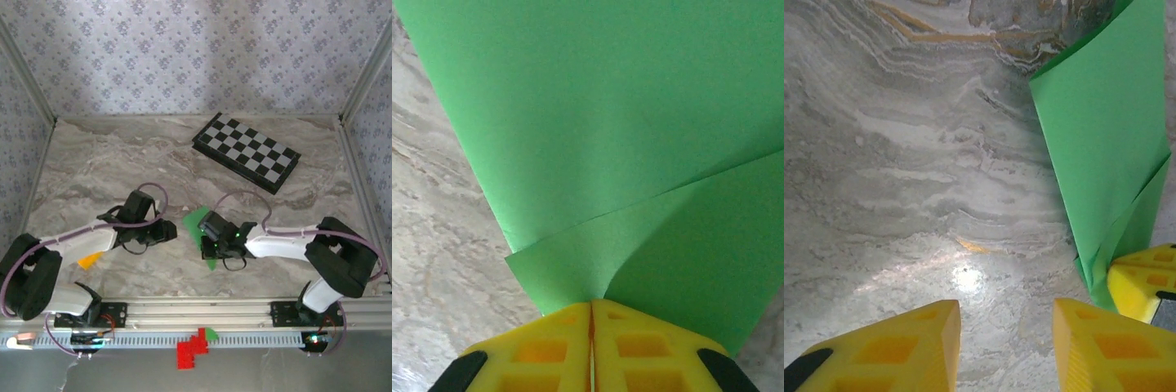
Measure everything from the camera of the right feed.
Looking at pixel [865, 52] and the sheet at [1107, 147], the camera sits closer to pixel [865, 52].
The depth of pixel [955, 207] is 12.2 centimetres.
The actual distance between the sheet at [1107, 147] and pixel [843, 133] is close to 11.4 centimetres.
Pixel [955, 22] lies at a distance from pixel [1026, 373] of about 16.3 centimetres.
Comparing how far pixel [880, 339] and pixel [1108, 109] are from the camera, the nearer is pixel [880, 339].
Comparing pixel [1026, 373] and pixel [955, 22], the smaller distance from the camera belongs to pixel [955, 22].
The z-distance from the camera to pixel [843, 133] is 9.6 centimetres.
